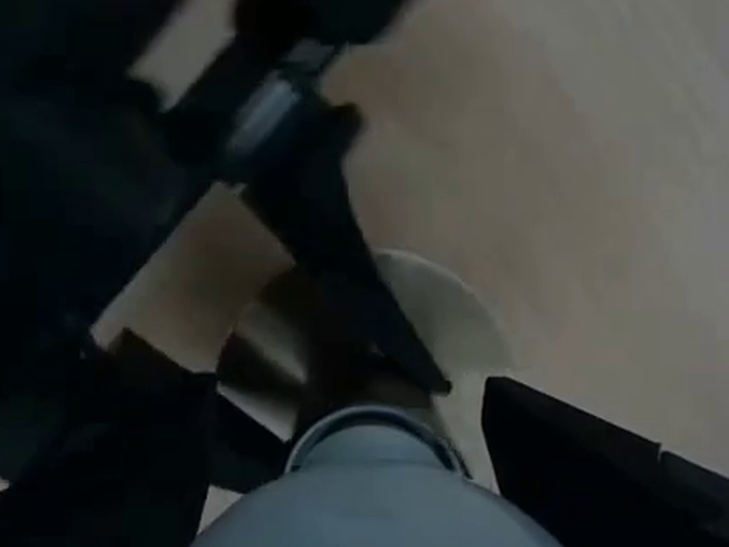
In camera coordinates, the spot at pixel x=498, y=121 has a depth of eighteen centimetres.
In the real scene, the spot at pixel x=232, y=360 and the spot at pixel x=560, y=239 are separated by eleven centimetres, point to point.
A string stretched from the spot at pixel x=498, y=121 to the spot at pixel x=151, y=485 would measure fifteen centimetres.
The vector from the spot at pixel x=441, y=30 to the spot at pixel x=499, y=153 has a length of four centimetres.
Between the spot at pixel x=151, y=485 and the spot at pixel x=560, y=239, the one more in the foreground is the spot at pixel x=151, y=485.
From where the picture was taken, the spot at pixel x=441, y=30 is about eighteen centimetres away.
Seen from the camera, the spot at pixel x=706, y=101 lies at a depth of eighteen centimetres.
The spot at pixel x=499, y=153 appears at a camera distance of eighteen centimetres.
